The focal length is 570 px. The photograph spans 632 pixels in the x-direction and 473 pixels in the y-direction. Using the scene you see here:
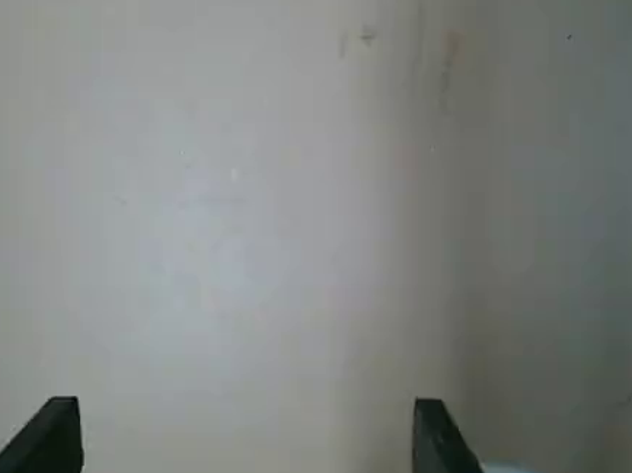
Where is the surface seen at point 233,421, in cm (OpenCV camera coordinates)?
(-9.4, 21.0, 64.3)

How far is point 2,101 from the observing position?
54.8 cm

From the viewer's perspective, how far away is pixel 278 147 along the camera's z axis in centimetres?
56.6

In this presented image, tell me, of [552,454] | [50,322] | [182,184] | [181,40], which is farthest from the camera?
[552,454]

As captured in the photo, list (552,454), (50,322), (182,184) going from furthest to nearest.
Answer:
(552,454) > (50,322) > (182,184)

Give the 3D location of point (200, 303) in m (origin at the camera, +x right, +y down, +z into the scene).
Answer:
(-0.125, 0.072, 0.607)

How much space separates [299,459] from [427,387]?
6.68 inches

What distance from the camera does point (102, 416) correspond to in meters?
0.64

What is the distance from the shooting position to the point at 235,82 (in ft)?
1.80

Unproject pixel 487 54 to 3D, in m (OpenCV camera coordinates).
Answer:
(0.163, -0.175, 0.547)

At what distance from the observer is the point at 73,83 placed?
0.55m

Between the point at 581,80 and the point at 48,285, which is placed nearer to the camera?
the point at 581,80

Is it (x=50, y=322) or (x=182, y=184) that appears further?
(x=50, y=322)

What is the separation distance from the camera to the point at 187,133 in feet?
1.84

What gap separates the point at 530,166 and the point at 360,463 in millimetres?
379

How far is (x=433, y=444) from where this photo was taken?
12.1 cm

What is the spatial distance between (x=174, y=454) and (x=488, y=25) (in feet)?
1.88

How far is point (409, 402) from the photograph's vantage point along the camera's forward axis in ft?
2.10

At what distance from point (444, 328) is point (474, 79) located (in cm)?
25.9

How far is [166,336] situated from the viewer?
61.6 cm

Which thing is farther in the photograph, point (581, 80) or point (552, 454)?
point (552, 454)

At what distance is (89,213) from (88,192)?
22mm

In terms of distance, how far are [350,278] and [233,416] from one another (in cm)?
21.1
